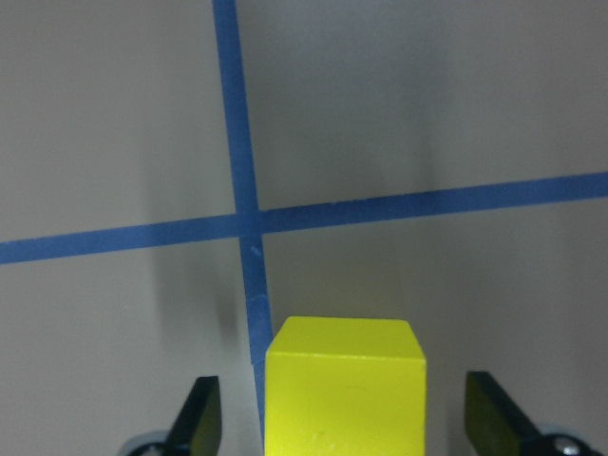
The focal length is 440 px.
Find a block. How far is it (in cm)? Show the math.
Location: (347, 377)
Edges: (266, 386), (425, 386)
Size in the image = 425 - 266 = 159 px
True size ≈ 4.8 cm
Distance = focal length * true size / size in the image = 440 * 4.8 / 159 = 13.3 cm
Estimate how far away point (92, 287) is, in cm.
19.4
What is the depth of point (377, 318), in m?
0.183
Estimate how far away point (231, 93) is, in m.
0.186
